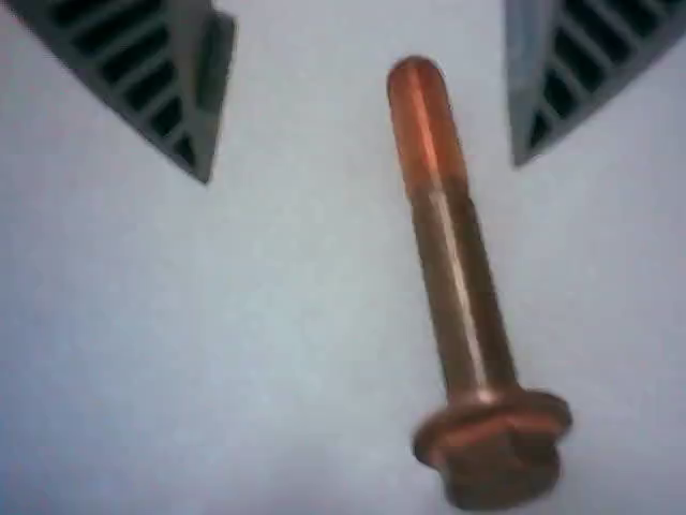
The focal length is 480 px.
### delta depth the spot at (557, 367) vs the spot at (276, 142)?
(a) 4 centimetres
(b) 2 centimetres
a

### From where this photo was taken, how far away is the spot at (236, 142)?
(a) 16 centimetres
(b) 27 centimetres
a

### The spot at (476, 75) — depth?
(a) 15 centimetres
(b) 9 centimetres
a

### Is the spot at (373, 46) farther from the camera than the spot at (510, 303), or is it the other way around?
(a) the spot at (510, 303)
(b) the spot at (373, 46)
a

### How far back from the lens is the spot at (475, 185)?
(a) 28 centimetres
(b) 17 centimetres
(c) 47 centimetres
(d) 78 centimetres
b

